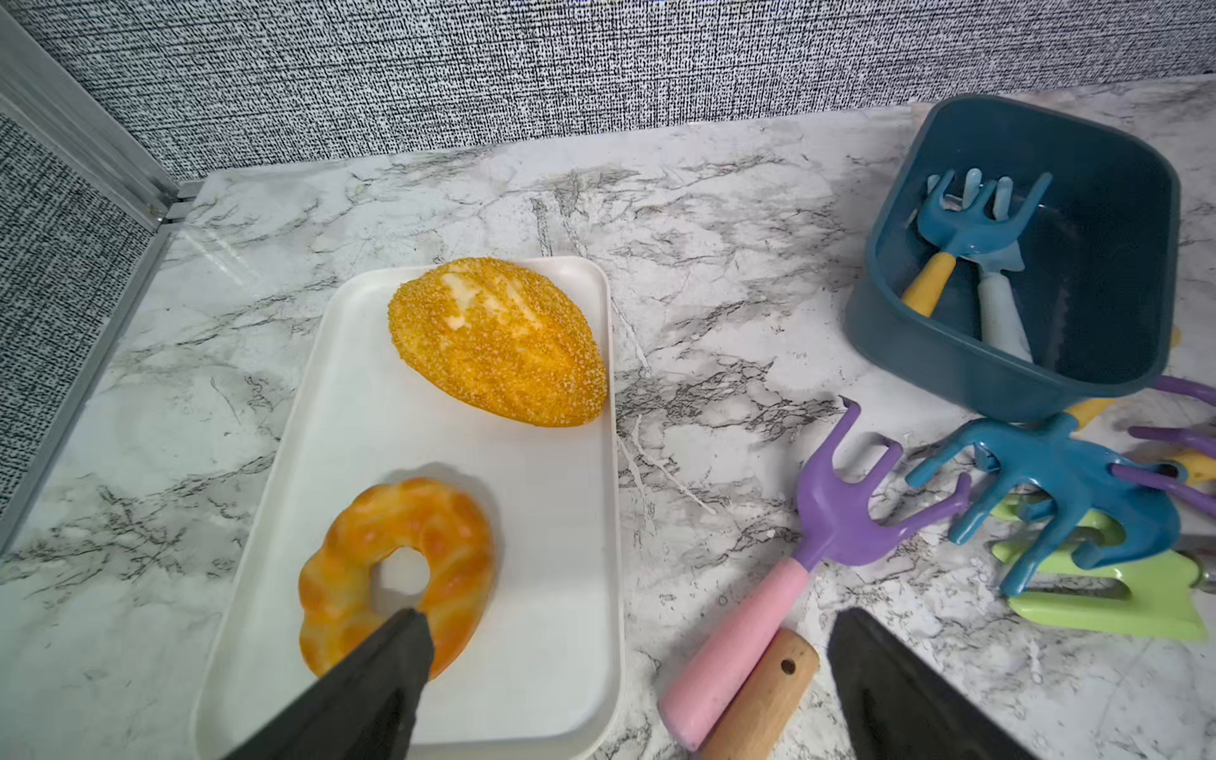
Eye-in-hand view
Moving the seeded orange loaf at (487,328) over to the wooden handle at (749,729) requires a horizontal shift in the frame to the right.
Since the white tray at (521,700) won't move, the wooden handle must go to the left in the image to meet it.
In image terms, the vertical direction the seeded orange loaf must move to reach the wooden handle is down.
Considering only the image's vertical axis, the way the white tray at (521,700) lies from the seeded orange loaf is down.
